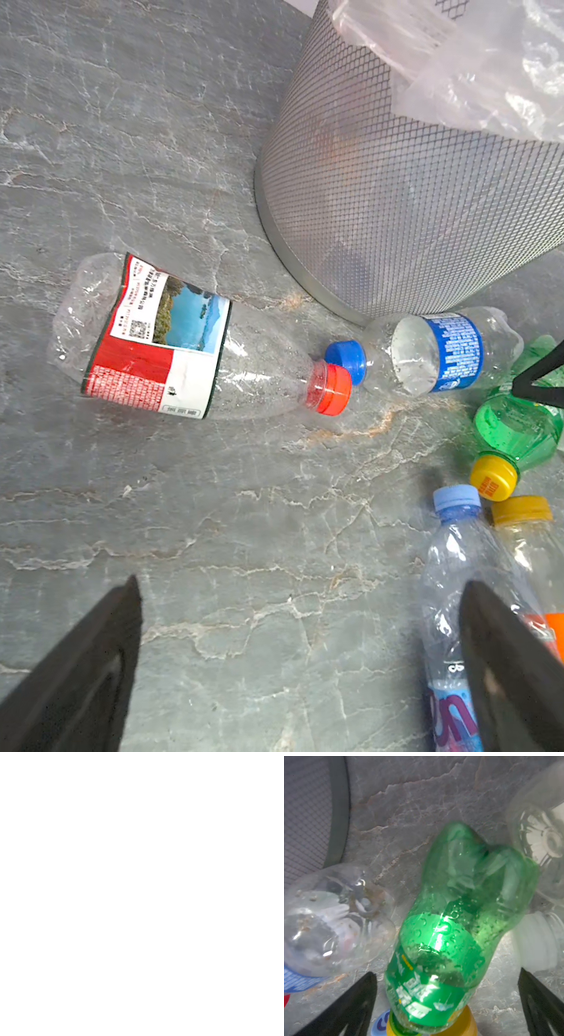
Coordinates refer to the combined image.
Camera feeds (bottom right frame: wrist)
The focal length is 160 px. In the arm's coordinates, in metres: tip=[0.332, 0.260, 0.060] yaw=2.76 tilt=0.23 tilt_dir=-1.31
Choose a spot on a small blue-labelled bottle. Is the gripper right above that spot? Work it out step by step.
Small blue-labelled bottle: at (318, 920)
Spot straight below the gripper: (445, 980)
Offset right in the picture: about -0.069 m
Offset up in the picture: about 0.036 m
Picture right, in the arm's axes = (cos(yaw), sin(yaw)) = (cos(2.76), sin(2.76)) = (-0.928, 0.372)
Picture up, in the arm's axes = (-sin(yaw), cos(yaw)) = (-0.372, -0.928)
Move = offset right * picture right + offset up * picture up = -0.069 * (-0.928, 0.372) + 0.036 * (-0.372, -0.928) = (0.051, -0.059) m
Target = tip + move = (0.332, 0.260) + (0.051, -0.059) = (0.383, 0.201) m
Distance to move = sqrt(0.051^2 + (-0.059)^2) = 0.078 m
Lined up (within 0.02 m)? 0.078 >= 0.02, so no
